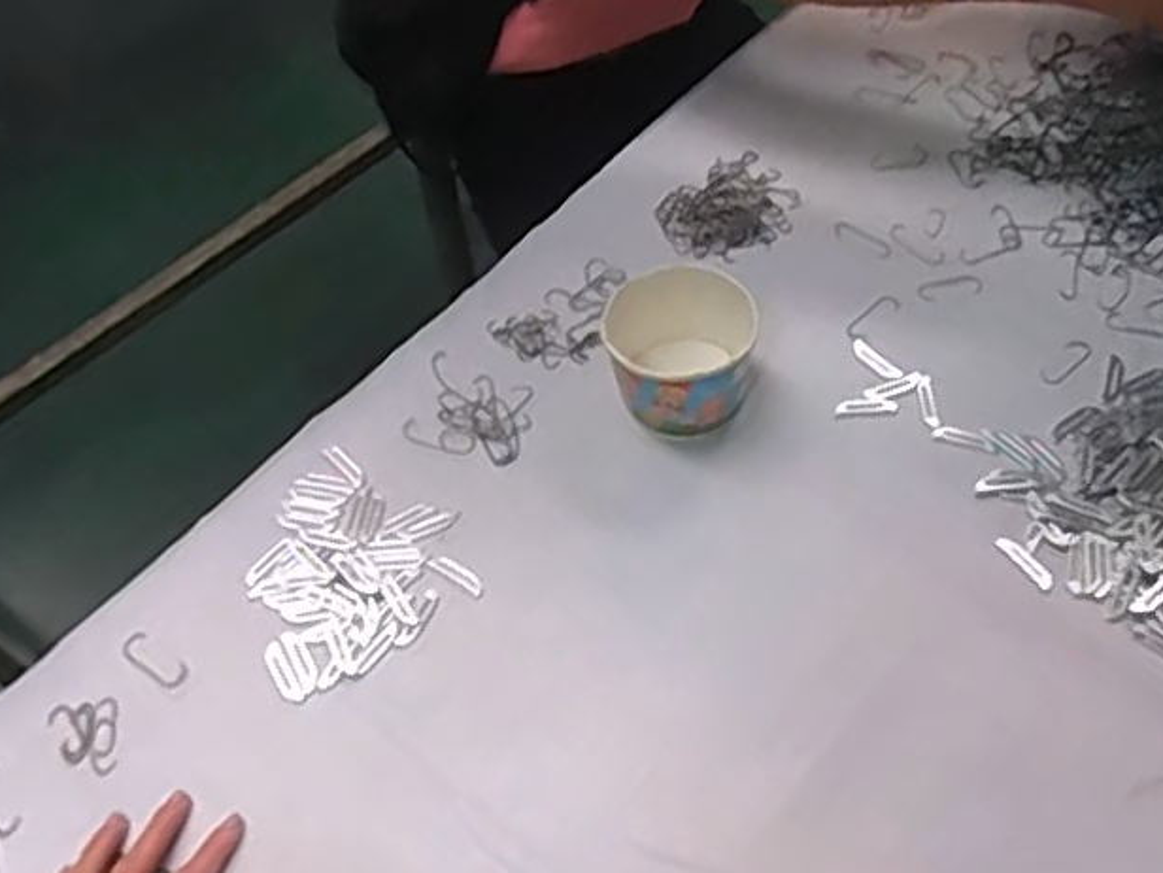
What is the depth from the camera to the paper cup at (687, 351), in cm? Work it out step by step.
Opposite edges: (678, 265), (678, 437)
Actual span across the line of sight ≈ 11.0 cm
Span in the image = 437 - 265 = 172 px
Focal length ≈ 1140 px
Distance from the camera = focal length × actual span / span in the image = 1140 × 11.0 / 172 = 72.9 cm
